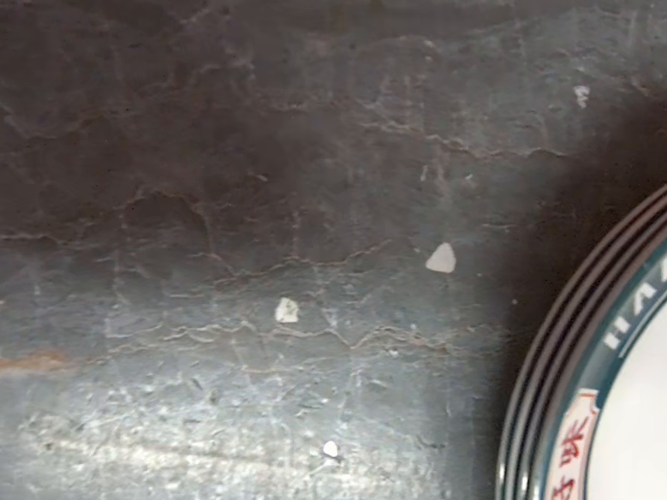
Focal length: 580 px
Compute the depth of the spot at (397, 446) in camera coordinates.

Roughly 18.0 cm

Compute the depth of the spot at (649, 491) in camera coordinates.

Roughly 19.2 cm

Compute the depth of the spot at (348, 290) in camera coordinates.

Roughly 16.9 cm

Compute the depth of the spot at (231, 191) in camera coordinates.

Roughly 15.6 cm

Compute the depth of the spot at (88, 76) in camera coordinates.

Roughly 14.3 cm

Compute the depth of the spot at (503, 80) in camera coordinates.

Roughly 17.2 cm

